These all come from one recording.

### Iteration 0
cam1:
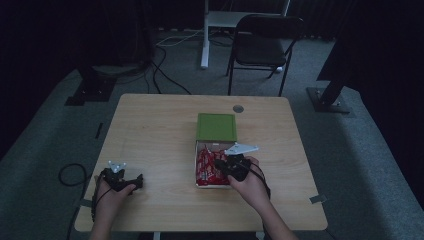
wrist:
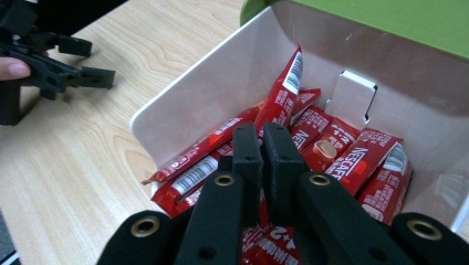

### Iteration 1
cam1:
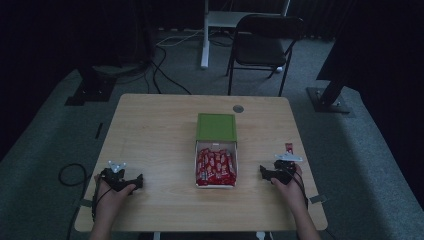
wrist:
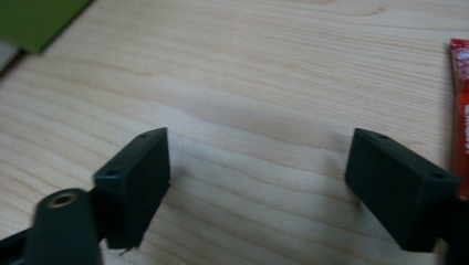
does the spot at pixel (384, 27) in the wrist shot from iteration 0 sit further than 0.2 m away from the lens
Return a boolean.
false

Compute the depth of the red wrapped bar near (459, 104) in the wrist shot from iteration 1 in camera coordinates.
0.112 m

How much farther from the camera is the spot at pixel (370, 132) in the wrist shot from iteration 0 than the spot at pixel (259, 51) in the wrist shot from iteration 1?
0.035 m

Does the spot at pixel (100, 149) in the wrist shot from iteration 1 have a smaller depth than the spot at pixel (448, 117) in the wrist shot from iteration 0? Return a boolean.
true

